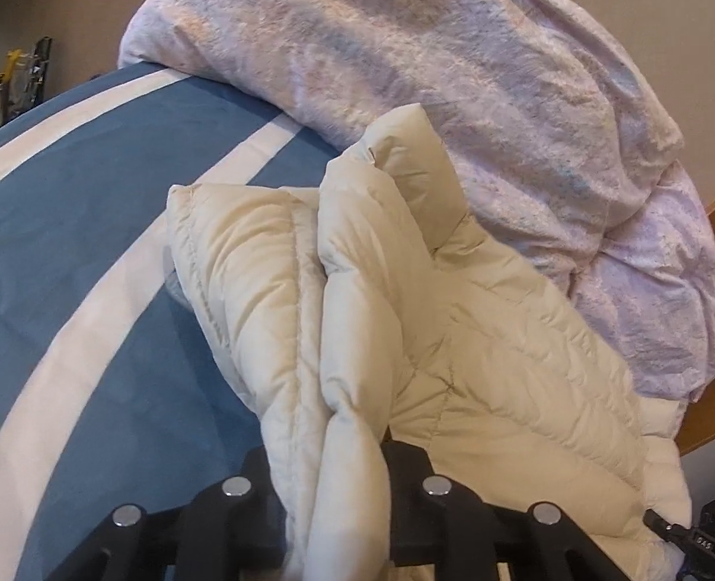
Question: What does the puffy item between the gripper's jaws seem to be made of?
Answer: It seems to be smooth padded fabric, stitched into quilted sections.

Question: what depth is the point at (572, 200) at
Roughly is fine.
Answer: 38 cm

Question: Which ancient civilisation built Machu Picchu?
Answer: The Inca

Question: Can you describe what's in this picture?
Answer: A black gripper holds a folded, cream quilted item that looks like a puffer jacket, over a blue surface with white stripes and beside a bunched-up pale patterned cover.

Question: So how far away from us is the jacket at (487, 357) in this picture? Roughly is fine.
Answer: 18 cm

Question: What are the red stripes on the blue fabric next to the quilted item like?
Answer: The stripes on the blue fabric are white, not red.

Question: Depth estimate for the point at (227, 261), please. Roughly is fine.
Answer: 11 cm

